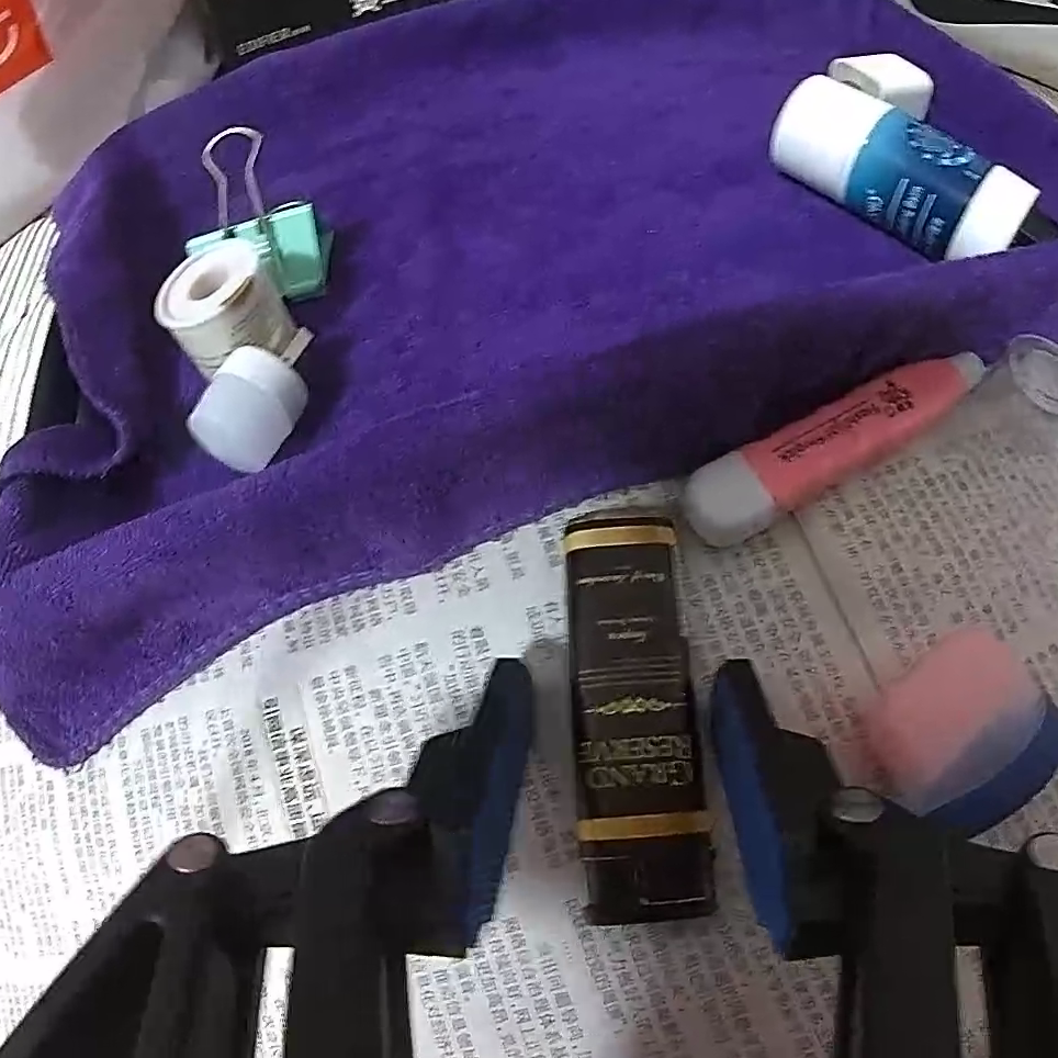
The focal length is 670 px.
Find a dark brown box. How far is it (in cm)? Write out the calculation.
Location: (631, 733)
Endpoints: (572, 722), (698, 715)
Size in the image = √((698 − 572)² + (722 − 715)²) = 126 px
True size ≈ 2.2 cm
Depth = focal length × true size / size in the image = 670 × 2.2 / 126 = 11.7 cm
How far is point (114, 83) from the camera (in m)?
0.20
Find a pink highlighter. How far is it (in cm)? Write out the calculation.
Location: (818, 448)
Endpoints: (817, 410), (852, 475)
Size in the image = √((852 − 817)² + (475 − 410)²) = 74 px
True size ≈ 1.6 cm
Depth = focal length × true size / size in the image = 670 × 1.6 / 74 = 14.5 cm
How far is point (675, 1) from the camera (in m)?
0.23
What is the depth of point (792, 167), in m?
0.18
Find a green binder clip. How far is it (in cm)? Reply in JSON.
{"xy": [280, 239], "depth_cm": 16.0}
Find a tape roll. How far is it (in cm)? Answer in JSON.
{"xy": [214, 305], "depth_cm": 13.1}
